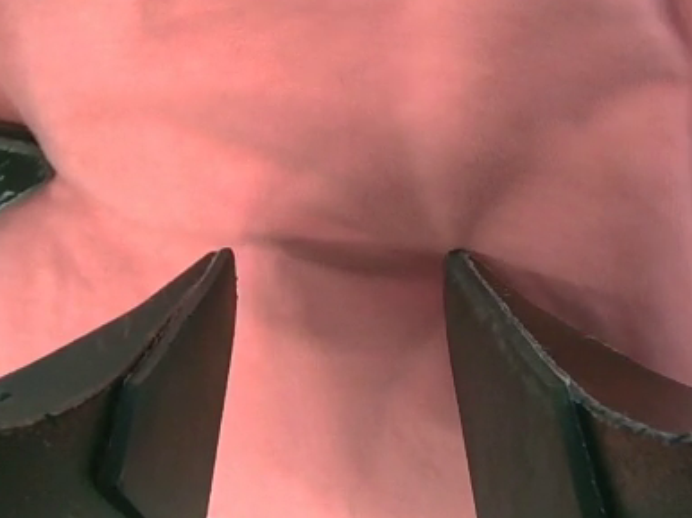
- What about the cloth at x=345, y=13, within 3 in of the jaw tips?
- yes
